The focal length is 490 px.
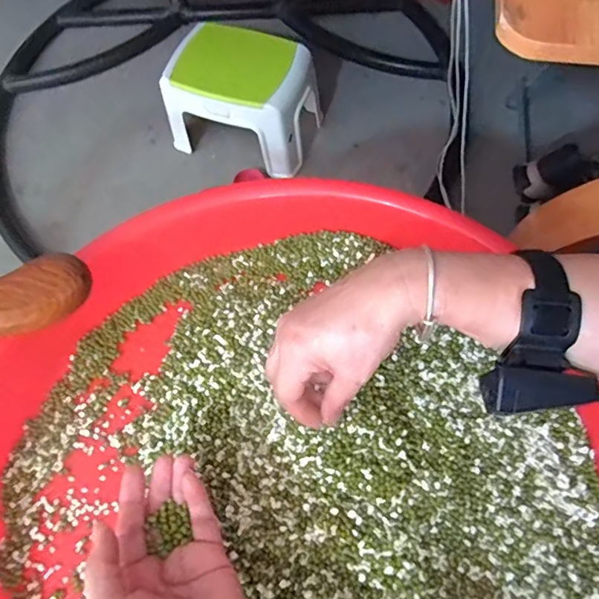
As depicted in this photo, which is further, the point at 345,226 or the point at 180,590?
the point at 345,226

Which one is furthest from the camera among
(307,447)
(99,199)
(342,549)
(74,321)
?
(99,199)

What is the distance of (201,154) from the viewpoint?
3.885 feet

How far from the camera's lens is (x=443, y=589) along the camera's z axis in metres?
0.343

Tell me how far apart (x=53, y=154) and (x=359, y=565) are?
111.0 centimetres

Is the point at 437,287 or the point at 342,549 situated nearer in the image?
the point at 437,287

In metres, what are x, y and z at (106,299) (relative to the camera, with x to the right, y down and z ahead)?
(-0.184, 0.000, 0.470)

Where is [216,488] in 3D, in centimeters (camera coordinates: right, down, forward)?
(-6.4, 14.6, 38.0)

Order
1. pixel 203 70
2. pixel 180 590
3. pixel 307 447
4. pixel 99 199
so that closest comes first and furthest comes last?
pixel 180 590, pixel 307 447, pixel 203 70, pixel 99 199

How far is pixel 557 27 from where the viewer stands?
0.360 metres

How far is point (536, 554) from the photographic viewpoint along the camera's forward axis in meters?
0.355

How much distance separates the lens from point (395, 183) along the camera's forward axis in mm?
1125

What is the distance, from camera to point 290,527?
369 mm

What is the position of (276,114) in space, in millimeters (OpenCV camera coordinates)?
(-47, -372, 989)

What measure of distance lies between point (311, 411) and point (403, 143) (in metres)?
0.956

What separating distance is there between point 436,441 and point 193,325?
236 mm

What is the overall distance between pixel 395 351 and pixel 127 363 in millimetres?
241

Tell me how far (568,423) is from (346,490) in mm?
184

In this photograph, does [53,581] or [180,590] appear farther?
[53,581]

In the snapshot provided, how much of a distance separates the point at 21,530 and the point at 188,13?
137.3cm

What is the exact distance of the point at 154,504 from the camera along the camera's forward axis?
333 millimetres

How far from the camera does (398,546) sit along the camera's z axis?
350 millimetres

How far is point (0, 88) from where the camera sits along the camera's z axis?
123.6 cm
